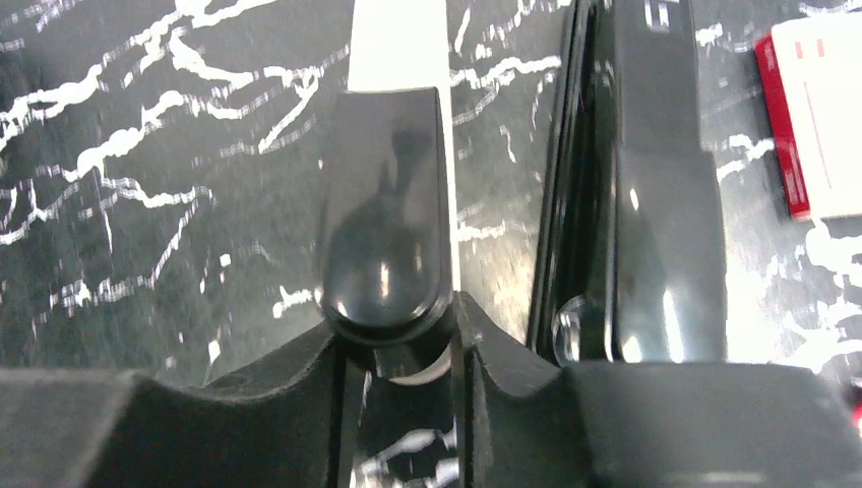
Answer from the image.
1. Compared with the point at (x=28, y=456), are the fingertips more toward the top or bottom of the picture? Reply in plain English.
The fingertips are nearer the top of the picture than the point at (x=28, y=456).
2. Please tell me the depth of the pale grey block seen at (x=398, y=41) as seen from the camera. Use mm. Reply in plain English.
136 millimeters.
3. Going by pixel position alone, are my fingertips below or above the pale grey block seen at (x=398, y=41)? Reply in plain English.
In the image, the fingertips are below the pale grey block seen at (x=398, y=41).
